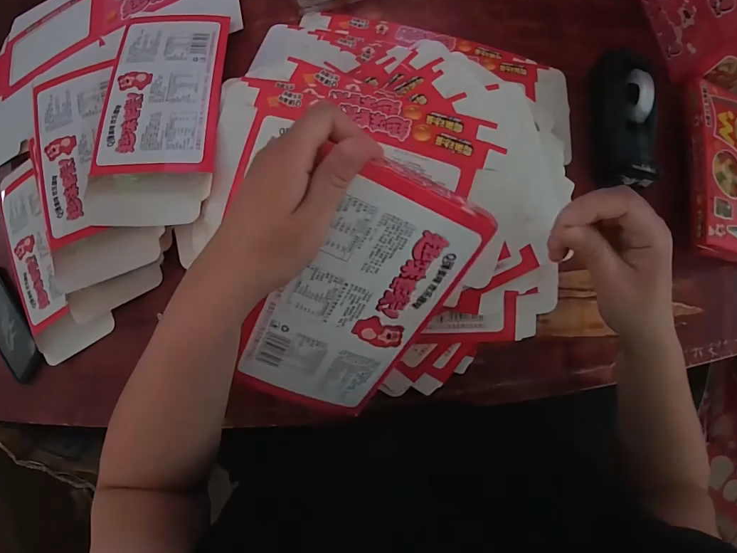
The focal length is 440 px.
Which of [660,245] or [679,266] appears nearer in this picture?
[660,245]

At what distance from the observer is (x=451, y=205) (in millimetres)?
261

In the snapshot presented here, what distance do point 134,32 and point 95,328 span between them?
13.38 inches

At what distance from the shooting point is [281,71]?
380 mm

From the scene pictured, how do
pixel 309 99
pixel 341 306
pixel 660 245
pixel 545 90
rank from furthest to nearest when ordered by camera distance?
pixel 545 90 → pixel 309 99 → pixel 341 306 → pixel 660 245

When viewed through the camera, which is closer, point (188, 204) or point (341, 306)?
point (341, 306)

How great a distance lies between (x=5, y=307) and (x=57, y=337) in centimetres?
13.2

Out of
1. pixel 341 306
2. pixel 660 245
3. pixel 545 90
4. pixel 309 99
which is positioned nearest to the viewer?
pixel 660 245

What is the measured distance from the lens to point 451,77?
35.2 centimetres

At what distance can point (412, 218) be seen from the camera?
26.3cm

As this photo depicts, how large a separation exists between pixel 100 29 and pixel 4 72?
0.211 metres

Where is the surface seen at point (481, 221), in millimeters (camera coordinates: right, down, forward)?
(71, -35, 269)

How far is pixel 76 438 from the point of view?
1.515ft

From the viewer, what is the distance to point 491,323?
382mm

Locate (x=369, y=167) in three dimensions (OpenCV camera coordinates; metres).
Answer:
(0.001, -0.062, 0.245)

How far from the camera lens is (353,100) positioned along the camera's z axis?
364 mm

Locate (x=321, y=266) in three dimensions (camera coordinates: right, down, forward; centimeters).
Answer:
(-3.0, -0.7, 28.2)

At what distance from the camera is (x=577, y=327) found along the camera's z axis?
0.409 meters

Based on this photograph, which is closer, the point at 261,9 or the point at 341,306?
the point at 341,306

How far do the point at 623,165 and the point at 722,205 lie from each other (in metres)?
0.137

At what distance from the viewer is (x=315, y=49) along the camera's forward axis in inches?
17.34

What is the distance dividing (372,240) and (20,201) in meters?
0.477

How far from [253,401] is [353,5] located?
466 millimetres
